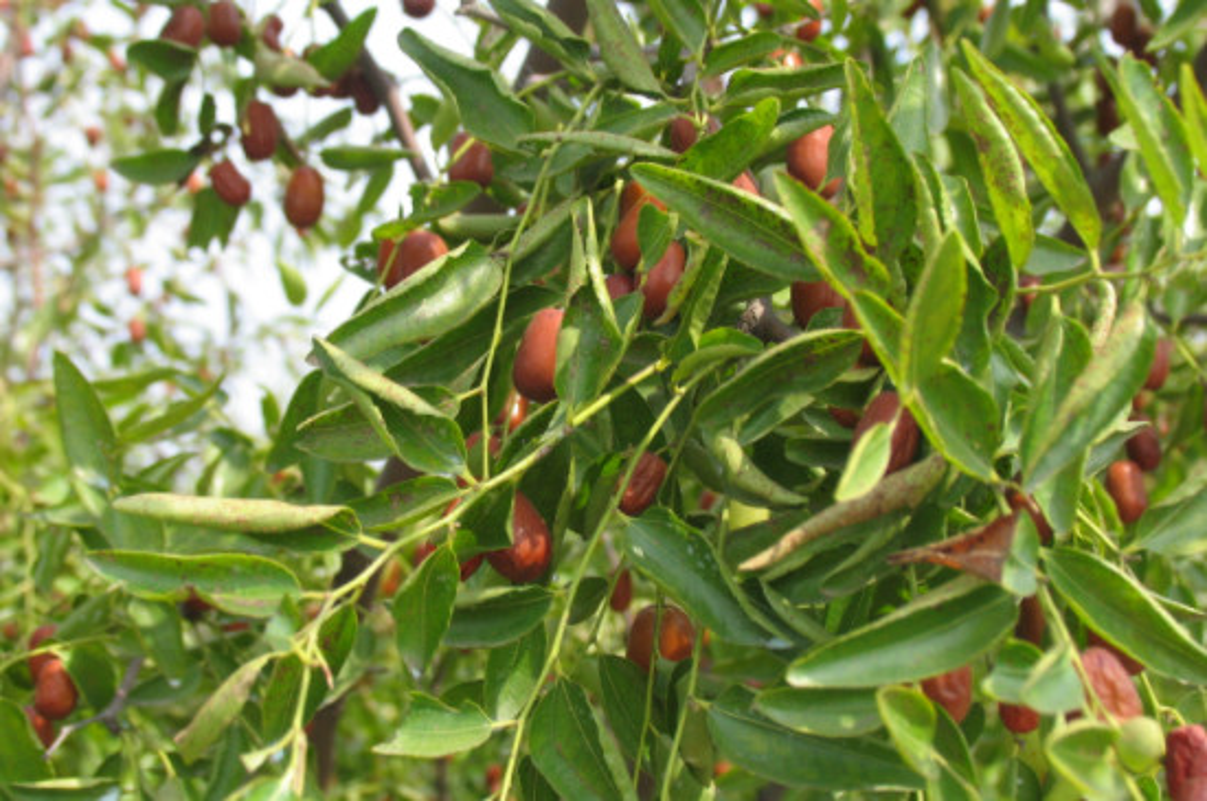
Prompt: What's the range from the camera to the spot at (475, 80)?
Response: Around 50.8 cm

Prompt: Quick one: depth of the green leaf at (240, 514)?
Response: Around 40.5 cm

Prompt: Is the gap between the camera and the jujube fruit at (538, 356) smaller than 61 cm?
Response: Yes

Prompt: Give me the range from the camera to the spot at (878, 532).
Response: Around 38.6 cm

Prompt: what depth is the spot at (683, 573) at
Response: Around 42.2 cm

